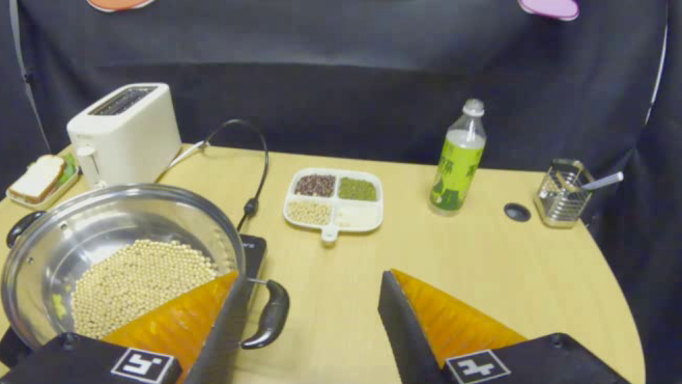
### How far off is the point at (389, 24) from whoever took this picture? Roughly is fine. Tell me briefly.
It's 586 mm away.

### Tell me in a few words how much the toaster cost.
Can't tell from the photo.

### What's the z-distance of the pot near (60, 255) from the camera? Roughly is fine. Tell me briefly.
It's 272 mm away.

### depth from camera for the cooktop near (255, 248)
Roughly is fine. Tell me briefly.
It's roughly 407 mm from the lens.

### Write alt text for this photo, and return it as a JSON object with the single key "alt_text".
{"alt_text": "A robot gripper's two orange-and-black fingers over a light wooden table with a toaster, a large pot, a divided dish of beans and grains, a bottle and a metal basket."}

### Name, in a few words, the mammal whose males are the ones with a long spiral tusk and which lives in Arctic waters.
The narwhal.

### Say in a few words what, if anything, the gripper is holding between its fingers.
Nothing; it's empty.

